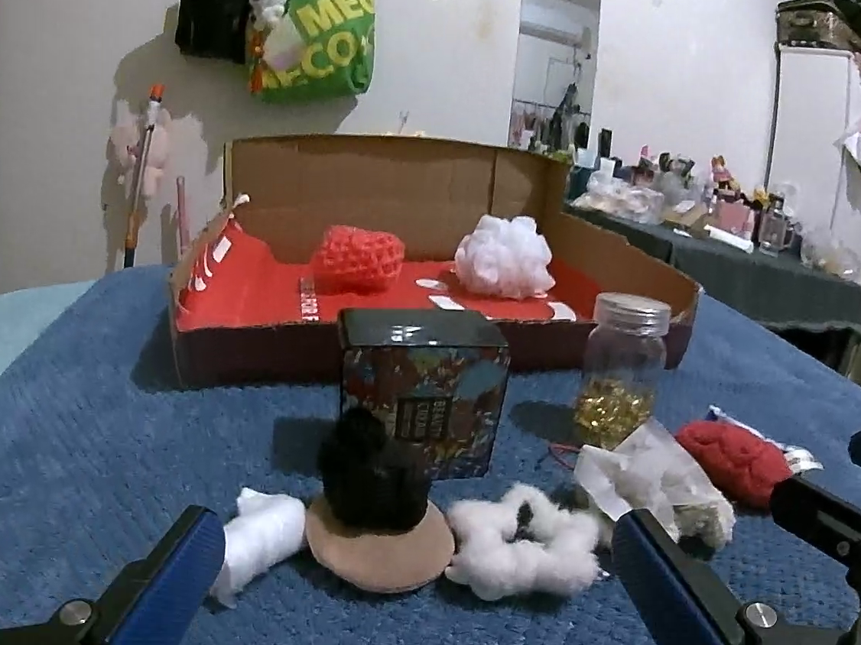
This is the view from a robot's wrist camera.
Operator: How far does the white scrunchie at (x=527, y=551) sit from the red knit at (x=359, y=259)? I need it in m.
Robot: approx 0.297 metres
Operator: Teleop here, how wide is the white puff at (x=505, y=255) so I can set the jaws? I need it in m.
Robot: Close to 0.091 metres.
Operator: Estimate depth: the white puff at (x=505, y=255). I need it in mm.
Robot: 409 millimetres or so.
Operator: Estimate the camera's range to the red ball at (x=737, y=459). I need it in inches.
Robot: Depth: 7.6 inches.
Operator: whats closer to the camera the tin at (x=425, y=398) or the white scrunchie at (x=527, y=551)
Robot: The nearer one is the white scrunchie.
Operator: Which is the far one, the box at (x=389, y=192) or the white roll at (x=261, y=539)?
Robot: Farther: the box
